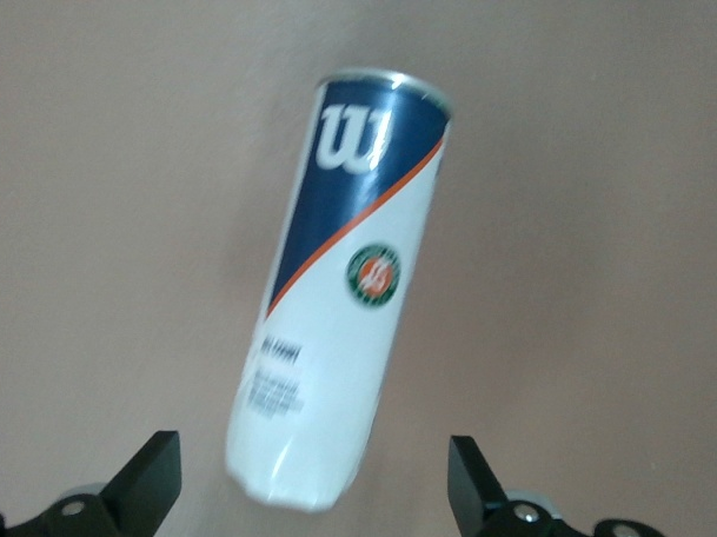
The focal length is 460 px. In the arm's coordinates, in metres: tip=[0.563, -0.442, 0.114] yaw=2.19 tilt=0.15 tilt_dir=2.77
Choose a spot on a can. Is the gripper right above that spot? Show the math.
Can: pixel (307, 397)
Spot straight below the gripper: (309, 423)
Offset right in the picture ~ 0.000 m
Offset up in the picture ~ 0.012 m
Picture right, in the arm's axes = (cos(yaw), sin(yaw)) = (cos(2.19), sin(2.19)) = (-0.580, 0.814)
Picture up, in the arm's axes = (-sin(yaw), cos(yaw)) = (-0.814, -0.580)
Move = offset right * picture right + offset up * picture up = 0.000 * (-0.580, 0.814) + 0.012 * (-0.814, -0.580) = (-0.010, -0.007) m
New position = tip + move = (0.563, -0.442) + (-0.010, -0.007) = (0.553, -0.449) m
Distance to move = sqrt((-0.010)**2 + (-0.007)**2) = 0.012 m
Lined up (within 0.02 m)? 0.012 < 0.02, so yes
